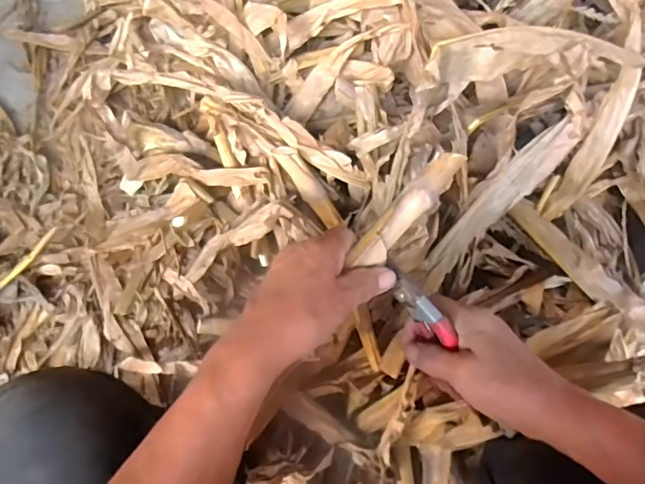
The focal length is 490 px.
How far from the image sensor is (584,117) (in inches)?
25.57

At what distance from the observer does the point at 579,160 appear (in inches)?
26.95

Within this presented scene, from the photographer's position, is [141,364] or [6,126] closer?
[141,364]

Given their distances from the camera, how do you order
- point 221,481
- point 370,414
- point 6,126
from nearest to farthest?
point 221,481 → point 370,414 → point 6,126

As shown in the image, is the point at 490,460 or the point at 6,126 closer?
the point at 490,460

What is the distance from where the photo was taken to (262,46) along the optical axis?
750 millimetres

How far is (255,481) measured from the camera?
653mm

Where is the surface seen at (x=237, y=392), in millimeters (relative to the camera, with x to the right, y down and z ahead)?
(-53, 95, 308)

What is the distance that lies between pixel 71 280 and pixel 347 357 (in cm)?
49.7

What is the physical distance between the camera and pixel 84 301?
83.4cm

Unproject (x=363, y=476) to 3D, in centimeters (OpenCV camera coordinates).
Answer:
(6.0, 34.0, 71.3)

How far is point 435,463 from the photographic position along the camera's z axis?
2.422 ft

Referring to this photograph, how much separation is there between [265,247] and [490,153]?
373mm

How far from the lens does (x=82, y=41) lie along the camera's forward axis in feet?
3.578

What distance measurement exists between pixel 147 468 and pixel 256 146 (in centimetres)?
54.9

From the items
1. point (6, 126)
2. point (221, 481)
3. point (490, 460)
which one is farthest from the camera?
point (6, 126)

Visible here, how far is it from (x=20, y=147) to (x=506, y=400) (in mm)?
985

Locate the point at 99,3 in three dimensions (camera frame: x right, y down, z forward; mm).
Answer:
(-499, -532, 1095)

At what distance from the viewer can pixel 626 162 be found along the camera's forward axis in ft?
2.417

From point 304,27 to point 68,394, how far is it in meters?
0.615

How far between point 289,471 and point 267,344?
1.450 feet

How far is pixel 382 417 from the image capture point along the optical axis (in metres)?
0.743

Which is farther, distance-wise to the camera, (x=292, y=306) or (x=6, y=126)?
(x=6, y=126)
